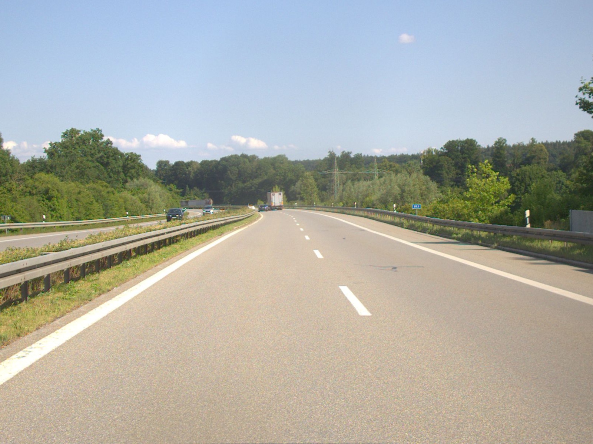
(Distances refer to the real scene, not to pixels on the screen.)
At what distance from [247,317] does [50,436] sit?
8.64 metres

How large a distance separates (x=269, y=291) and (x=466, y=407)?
39.8 feet

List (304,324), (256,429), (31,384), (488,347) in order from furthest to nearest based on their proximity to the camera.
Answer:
1. (304,324)
2. (488,347)
3. (31,384)
4. (256,429)

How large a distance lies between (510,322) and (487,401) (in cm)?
665

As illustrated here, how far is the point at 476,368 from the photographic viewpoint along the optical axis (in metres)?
11.8

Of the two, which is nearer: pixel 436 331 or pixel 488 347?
pixel 488 347

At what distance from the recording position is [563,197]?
181 feet

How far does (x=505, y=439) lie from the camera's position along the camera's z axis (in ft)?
27.1

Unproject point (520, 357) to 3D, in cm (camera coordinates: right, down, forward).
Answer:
(223, 134, 1269)

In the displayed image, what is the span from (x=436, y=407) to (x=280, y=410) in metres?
1.18

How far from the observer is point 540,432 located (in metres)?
8.58

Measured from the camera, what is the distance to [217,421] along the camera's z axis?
28.8 feet

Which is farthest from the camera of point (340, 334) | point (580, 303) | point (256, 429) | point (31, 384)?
point (580, 303)

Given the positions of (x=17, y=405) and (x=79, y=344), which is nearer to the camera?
(x=17, y=405)

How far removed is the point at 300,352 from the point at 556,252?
76.2 feet

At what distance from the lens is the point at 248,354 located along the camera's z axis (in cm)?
1267

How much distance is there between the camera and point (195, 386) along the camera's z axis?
10.5 metres

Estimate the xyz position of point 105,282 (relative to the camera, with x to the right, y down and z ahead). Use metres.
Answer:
(-3.52, 1.10, 23.34)

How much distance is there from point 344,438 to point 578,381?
3443 mm

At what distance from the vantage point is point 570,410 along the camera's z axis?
372 inches

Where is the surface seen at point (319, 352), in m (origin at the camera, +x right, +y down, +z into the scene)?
(0.23, 1.32, 12.97)

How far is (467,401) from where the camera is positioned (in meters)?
9.87

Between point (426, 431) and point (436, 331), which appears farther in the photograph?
point (436, 331)
